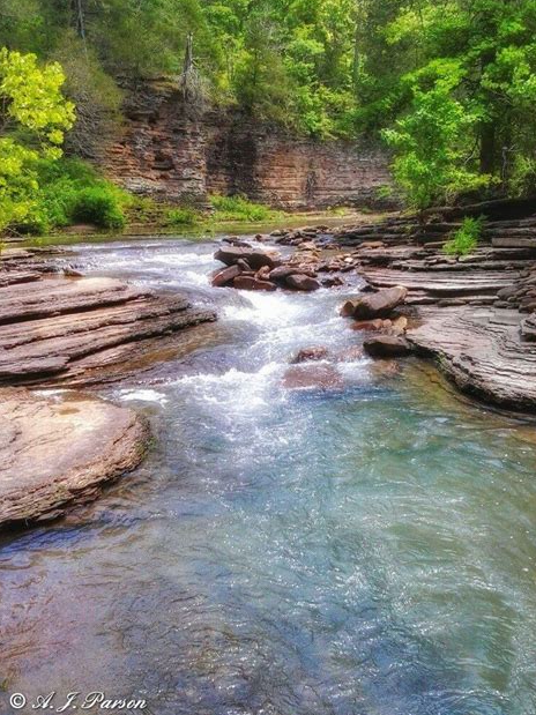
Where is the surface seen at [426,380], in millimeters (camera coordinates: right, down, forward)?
(2405, 351, 7615)

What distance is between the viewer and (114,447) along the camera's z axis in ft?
17.8

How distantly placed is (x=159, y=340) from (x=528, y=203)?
10634 mm

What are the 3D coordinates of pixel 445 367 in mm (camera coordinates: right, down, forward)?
(2703, 159, 7666)

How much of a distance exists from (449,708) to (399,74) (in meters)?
34.5

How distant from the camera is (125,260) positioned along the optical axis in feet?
50.8

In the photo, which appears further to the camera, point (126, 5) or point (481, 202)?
point (126, 5)

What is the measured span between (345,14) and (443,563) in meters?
47.6

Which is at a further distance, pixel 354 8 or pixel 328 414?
pixel 354 8

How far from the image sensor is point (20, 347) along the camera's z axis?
773 centimetres

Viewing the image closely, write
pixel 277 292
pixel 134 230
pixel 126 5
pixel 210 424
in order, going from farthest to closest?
pixel 126 5, pixel 134 230, pixel 277 292, pixel 210 424

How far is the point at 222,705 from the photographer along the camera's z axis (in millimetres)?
2868

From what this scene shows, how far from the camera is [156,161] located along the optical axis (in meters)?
29.0

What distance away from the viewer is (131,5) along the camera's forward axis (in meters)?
31.0

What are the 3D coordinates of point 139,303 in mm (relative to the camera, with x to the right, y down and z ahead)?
(-2561, -1078, 9988)

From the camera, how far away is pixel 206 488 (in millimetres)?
5059

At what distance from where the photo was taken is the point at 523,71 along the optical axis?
11.6m

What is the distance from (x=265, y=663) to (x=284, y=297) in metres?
9.64

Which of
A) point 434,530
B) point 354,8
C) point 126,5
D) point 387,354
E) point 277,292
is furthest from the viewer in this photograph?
point 354,8

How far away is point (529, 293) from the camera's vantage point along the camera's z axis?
951 centimetres

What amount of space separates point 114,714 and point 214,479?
2.53 metres

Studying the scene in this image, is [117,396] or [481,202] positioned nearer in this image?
[117,396]

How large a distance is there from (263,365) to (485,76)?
10619 mm
